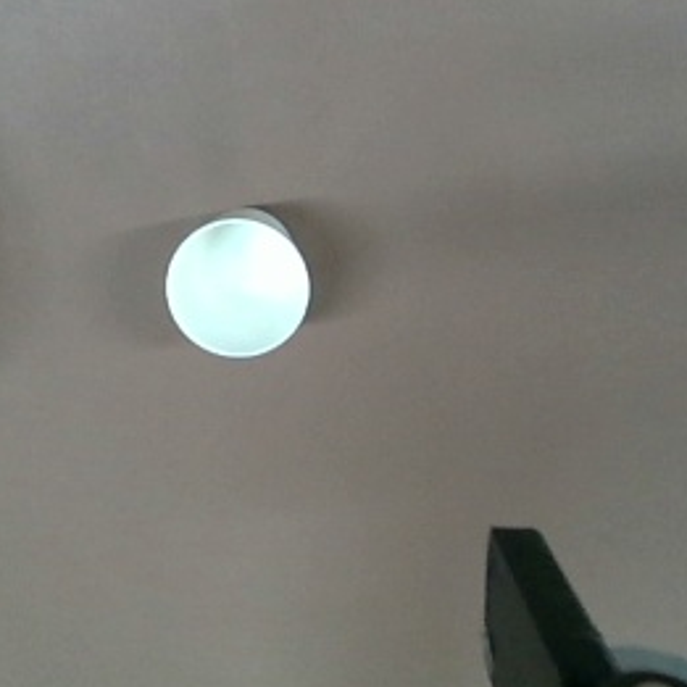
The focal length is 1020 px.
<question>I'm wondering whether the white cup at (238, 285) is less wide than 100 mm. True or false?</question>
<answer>true</answer>
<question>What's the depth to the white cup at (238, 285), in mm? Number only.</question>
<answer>557</answer>
